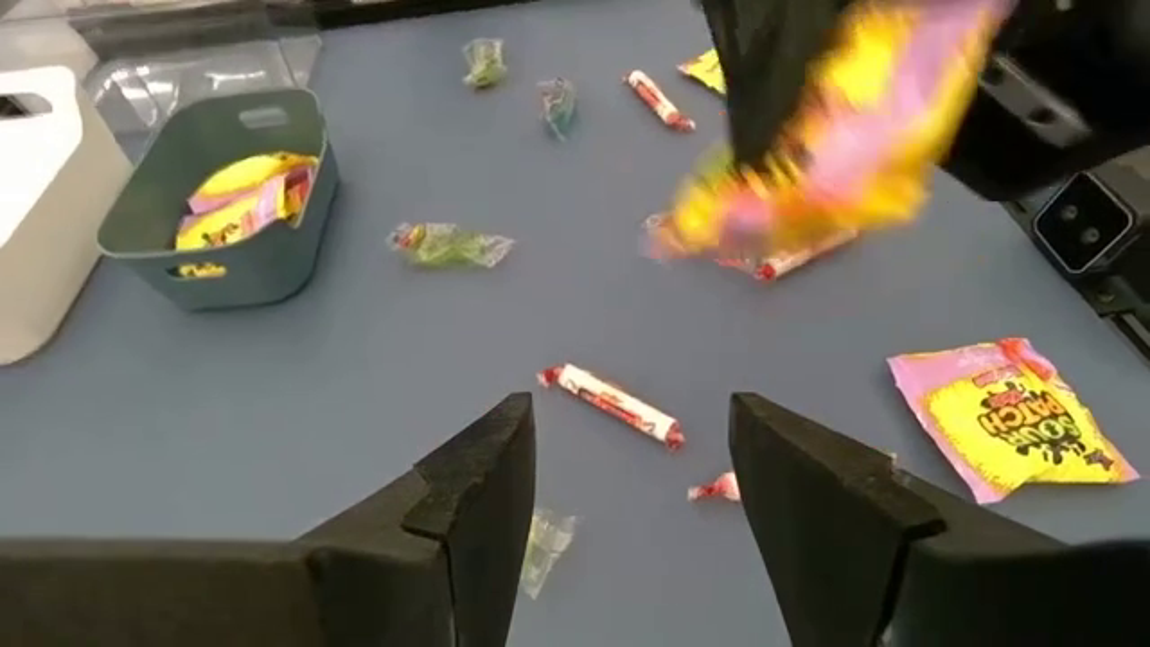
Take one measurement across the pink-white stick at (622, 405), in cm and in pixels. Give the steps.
Real span ≈ 7.9 cm
Opposite edges: (545, 368), (684, 436)
Span in the image = sqrt((684 - 545)^2 + (436 - 368)^2) = 155 px
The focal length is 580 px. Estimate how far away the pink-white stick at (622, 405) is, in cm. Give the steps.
Distance = focal length * real span / span in the image = 580 * 7.9 / 155 = 29.6 cm
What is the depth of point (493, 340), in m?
0.324
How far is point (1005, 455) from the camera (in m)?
0.250
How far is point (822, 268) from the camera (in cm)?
33.9
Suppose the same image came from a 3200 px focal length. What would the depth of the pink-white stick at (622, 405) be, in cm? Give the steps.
Distance = focal length * real span / span in the image = 3200 * 7.9 / 155 = 163.1 cm
